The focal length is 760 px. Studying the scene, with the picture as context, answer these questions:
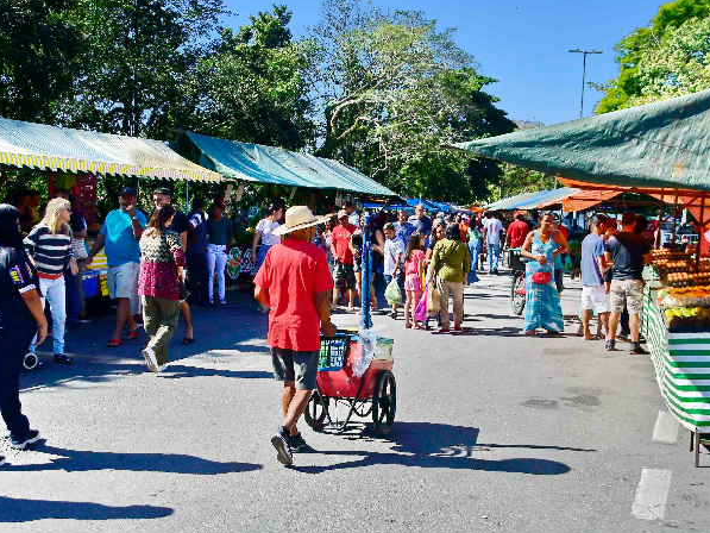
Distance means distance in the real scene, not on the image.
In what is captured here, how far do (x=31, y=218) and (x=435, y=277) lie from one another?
6159mm

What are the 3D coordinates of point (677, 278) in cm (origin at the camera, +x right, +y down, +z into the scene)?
(369, 14, 883)

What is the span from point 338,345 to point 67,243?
3.84m

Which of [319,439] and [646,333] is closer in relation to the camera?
[319,439]

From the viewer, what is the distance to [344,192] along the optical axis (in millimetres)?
24507

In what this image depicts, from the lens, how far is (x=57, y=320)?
8.50m

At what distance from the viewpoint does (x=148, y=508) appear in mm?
4546

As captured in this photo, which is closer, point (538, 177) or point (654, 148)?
point (654, 148)

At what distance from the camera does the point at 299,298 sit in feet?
17.8

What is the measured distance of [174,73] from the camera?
85.5 feet

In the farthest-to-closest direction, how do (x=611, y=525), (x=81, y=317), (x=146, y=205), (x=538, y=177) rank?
(x=538, y=177)
(x=146, y=205)
(x=81, y=317)
(x=611, y=525)

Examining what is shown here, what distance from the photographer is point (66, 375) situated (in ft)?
26.6

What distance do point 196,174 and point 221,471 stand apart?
12056 mm

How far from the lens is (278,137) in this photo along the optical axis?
1174 inches

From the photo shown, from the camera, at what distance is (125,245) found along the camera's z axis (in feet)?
31.9

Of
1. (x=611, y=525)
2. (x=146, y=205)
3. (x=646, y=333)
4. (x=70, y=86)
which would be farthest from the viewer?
(x=146, y=205)

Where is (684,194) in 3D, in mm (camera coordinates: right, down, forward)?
(4606, -1007, 10783)

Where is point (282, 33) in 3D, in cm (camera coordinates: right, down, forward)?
(-402, -1288, 4201)

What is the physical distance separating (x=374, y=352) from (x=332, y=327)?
0.50 m

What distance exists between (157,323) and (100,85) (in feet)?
60.1

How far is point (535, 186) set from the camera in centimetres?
7451

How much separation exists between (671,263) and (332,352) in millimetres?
7040
